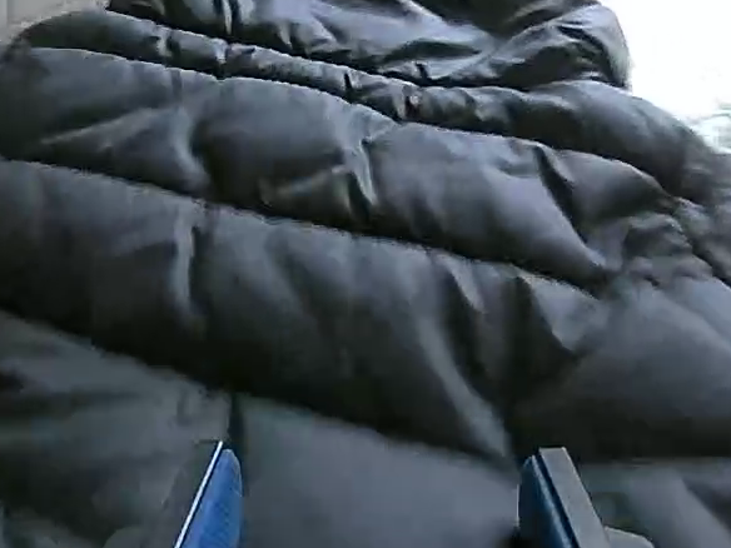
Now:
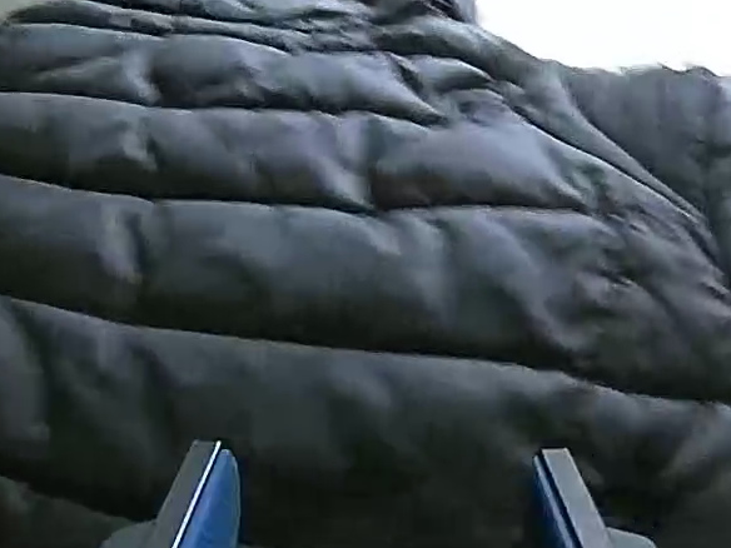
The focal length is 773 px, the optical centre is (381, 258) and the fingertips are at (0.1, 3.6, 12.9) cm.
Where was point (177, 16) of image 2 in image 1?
[237, 45]
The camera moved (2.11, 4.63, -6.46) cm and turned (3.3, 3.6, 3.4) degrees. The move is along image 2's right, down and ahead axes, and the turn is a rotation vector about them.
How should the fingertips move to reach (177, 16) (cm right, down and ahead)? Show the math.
In image 1: (237, 45)
Lens distortion: too large to triangulate
Depth by eye: about 27.9 cm
Right of the camera: about -7.9 cm
Down from the camera: about -9.3 cm
Offset = (right, down, depth) - fingertips = (-7.9, -9.3, 27.9) - (0.1, 3.6, 12.9) = (-8.0, -12.9, 15.0) cm
Between the fingers? no
